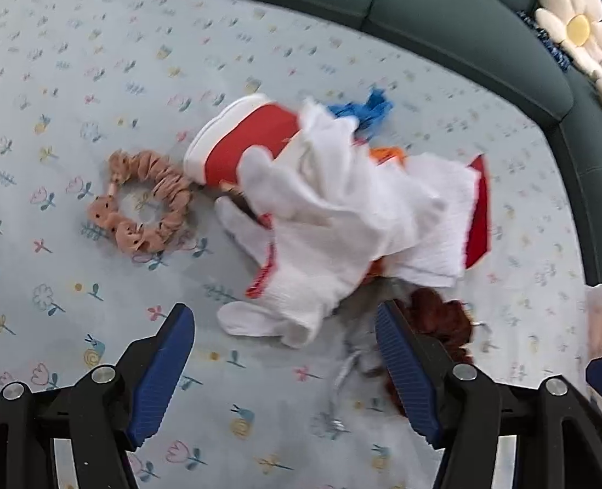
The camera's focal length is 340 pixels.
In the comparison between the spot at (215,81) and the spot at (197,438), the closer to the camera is the spot at (197,438).
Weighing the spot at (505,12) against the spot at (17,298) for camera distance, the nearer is the spot at (17,298).
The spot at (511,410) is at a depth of 69 mm.
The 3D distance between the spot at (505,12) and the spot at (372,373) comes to 1153 mm.
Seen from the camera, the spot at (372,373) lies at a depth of 213 mm.
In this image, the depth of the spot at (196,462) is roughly 163 mm.
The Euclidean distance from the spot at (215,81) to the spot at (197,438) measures 282 mm.
